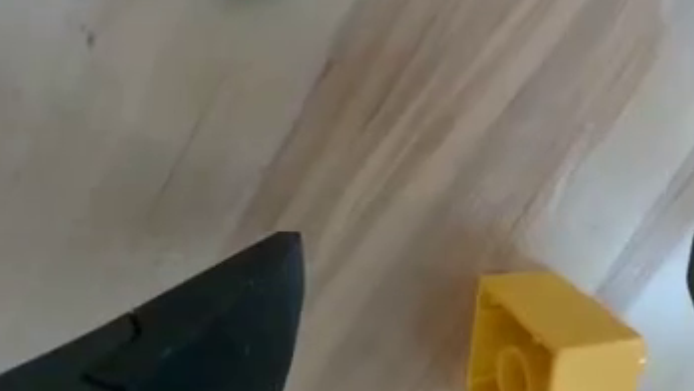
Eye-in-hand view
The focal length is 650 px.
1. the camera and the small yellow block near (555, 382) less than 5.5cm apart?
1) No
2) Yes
1
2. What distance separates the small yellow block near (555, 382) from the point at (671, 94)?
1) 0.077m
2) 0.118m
1
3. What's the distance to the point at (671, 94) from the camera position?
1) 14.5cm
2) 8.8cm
1
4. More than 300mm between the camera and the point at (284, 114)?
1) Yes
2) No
2
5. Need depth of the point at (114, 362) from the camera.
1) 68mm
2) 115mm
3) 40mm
1
